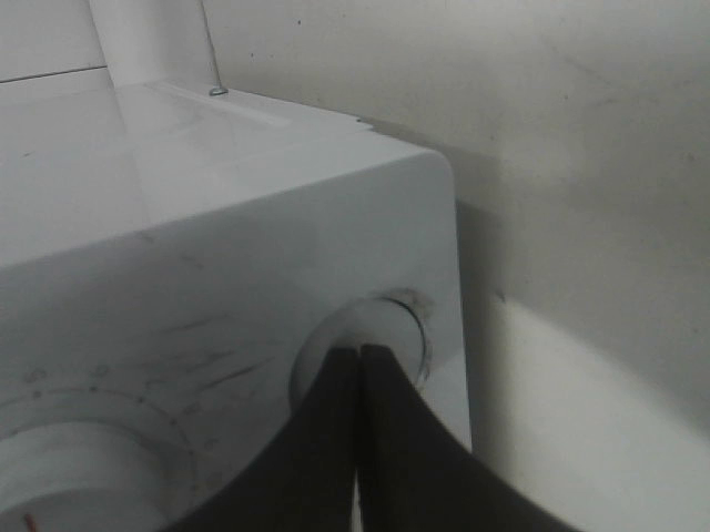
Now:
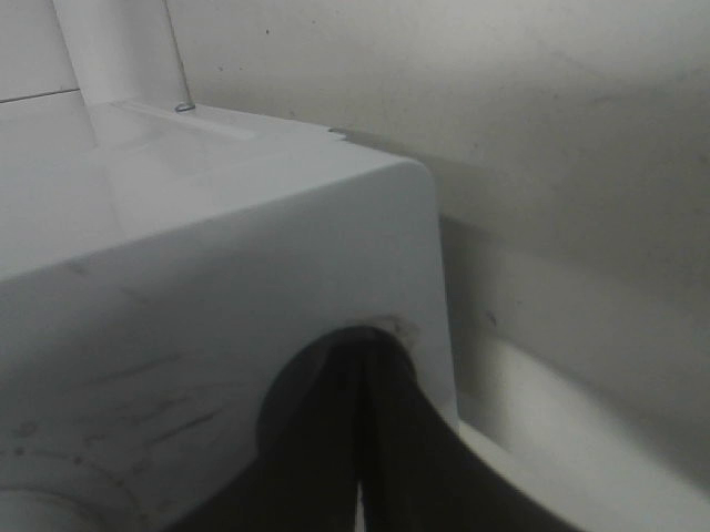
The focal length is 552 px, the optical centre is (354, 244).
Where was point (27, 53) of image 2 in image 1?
[56, 30]
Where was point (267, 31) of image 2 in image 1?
[299, 21]
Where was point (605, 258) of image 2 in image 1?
[603, 244]
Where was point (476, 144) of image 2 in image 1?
[492, 137]
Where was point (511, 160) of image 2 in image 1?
[524, 153]
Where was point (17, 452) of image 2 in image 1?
[92, 390]
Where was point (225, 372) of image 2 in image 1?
[264, 332]
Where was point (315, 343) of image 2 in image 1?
[342, 310]
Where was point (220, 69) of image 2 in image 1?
[250, 54]
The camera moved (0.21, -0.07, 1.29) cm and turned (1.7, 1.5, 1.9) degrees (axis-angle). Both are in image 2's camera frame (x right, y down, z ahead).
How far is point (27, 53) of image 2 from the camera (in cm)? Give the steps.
Same point in image 1: (56, 30)
Lens distortion: small
Without the rotation = (56, 30) rotated by (-1.7, -1.5, -1.9) degrees = (34, 56)
Shift in x = 34 - 27 = 7 px, too small to triangulate
Depth by eye: about 75.0 cm
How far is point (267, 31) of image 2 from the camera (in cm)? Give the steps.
Same point in image 1: (299, 21)
Lens distortion: small
Without the rotation = (299, 21) rotated by (-1.7, -1.5, -1.9) degrees = (278, 41)
Shift in x = 278 - 267 = 11 px
Pixels from centre = 278 - 354 = -76 px
Depth = (focal length * move right - pixels from centre * move ahead) / shift = (552 * 0.21 - (-76) * 1.29) / 11 = (115.92 - (-98.04)) / 11 = 213.96 / 11 = 19.5 cm
